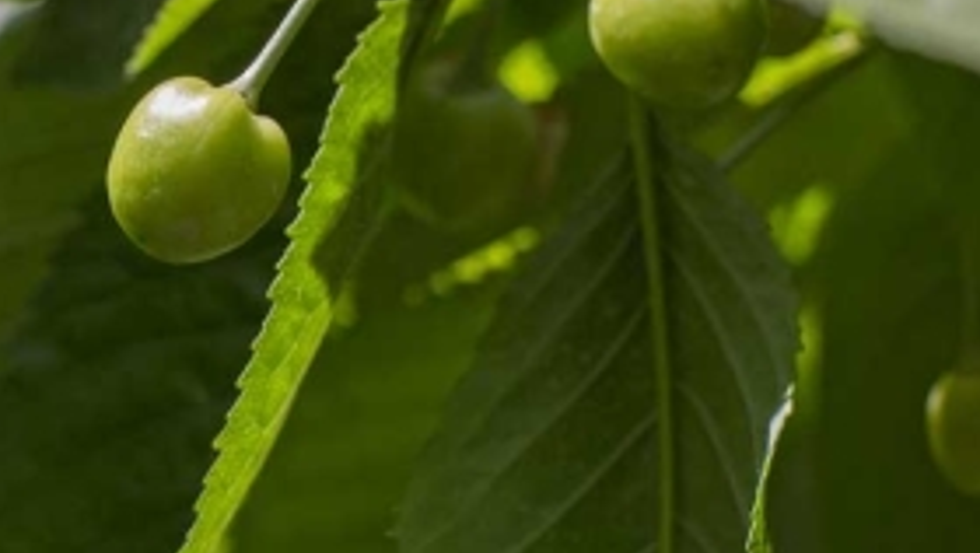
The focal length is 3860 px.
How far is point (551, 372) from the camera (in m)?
0.30
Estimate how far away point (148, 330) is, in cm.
32.1
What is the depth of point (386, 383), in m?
0.36
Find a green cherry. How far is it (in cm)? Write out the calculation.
Position in the image: (197, 173)
Endpoints: (127, 232), (264, 117)
Size in pixels = sqrt((264 - 127)^2 + (232 - 117)^2) = 179 px
Physical size: about 1.3 cm
Depth = focal length * physical size / size in pixels = 3860 * 1.3 / 179 = 28.0 cm
